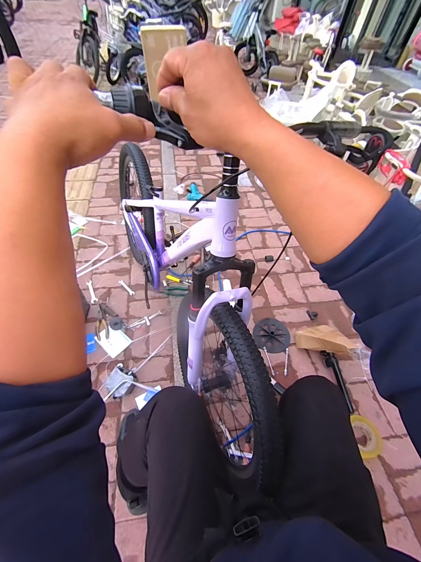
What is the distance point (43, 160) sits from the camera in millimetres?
189

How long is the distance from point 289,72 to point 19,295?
8.845 ft

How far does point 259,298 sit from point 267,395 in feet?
2.598

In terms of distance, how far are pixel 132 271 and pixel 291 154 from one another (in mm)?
1214

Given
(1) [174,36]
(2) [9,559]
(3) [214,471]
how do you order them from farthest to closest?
1. (1) [174,36]
2. (3) [214,471]
3. (2) [9,559]

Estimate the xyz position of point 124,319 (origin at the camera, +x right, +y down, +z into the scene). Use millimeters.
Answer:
(-397, 179, 1148)

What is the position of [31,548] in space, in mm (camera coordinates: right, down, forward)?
(-89, 133, 124)

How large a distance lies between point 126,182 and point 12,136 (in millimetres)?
1231

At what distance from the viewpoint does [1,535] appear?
4.72 inches

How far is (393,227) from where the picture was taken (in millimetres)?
204

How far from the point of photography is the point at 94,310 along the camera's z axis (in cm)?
117.7

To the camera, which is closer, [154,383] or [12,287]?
[12,287]

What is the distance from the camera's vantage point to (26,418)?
146 mm

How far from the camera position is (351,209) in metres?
0.217

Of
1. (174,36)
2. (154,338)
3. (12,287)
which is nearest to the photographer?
(12,287)

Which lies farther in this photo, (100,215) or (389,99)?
(389,99)

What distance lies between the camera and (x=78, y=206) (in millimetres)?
1630

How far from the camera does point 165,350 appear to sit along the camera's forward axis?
1087 millimetres

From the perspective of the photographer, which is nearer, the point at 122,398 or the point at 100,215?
the point at 122,398

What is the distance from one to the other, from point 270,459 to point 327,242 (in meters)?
0.449

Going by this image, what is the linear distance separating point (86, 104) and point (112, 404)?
37.43 inches

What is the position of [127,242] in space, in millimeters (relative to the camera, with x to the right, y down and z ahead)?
(-493, -229, 1472)

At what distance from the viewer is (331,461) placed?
485 mm
